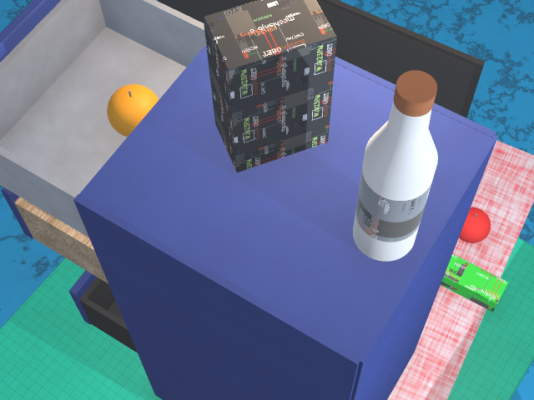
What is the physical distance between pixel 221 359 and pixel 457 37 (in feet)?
6.821

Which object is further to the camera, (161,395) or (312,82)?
(161,395)

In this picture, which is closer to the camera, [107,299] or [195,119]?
[195,119]

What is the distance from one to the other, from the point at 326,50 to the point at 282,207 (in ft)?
0.560

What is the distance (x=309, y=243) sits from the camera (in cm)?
82.8

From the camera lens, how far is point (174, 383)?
49.51 inches

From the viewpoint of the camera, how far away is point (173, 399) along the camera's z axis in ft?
4.435

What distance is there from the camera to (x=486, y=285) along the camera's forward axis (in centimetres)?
145.8

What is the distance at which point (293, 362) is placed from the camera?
86.7cm

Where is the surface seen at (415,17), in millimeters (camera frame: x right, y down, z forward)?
(493, -607, 2884)

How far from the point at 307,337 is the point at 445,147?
24.9cm

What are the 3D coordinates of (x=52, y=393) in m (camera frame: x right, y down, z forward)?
(-0.351, 0.317, 1.415)

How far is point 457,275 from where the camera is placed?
57.78 inches

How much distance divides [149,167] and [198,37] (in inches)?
8.76

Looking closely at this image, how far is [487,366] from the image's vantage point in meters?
1.428

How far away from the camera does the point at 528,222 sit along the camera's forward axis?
249.5 cm

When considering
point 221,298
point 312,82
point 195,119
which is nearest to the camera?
point 312,82

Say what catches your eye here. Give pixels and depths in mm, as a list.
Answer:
- bottle [397,172]: 689 mm
